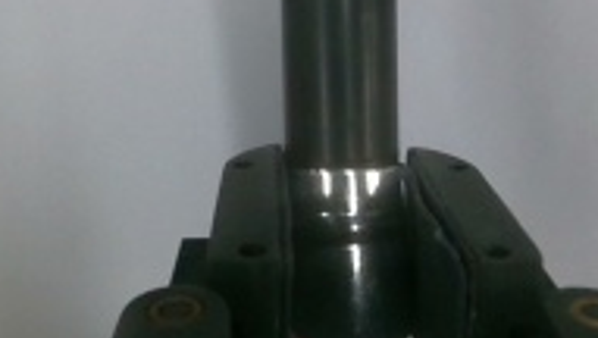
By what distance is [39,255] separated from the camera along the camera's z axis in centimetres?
16.5

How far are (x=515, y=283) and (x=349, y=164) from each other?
0.024m

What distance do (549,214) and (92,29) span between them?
123mm

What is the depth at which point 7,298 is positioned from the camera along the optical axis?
0.163 meters

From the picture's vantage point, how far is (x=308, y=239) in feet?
0.284

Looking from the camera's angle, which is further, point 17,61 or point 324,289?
point 17,61

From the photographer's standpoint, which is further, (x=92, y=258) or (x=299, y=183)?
(x=92, y=258)

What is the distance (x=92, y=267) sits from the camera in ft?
0.536

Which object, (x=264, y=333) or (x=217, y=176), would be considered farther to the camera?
(x=217, y=176)

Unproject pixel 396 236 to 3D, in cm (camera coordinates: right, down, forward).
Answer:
(1.2, 0.9, 8.7)

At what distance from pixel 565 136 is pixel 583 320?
105mm

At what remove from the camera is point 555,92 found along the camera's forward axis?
0.544 ft

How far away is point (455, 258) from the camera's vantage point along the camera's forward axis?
74 mm

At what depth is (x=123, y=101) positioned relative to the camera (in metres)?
0.172

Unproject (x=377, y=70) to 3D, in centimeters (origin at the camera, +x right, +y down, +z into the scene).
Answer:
(0.9, -1.2, 8.3)

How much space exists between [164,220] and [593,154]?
0.104m

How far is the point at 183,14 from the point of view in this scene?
17.6 cm

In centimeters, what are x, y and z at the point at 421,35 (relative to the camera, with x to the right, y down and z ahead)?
(3.1, -3.3, 17.1)

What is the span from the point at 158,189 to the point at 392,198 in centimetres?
9.2

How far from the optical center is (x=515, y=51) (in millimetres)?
169

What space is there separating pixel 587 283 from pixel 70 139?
0.129m
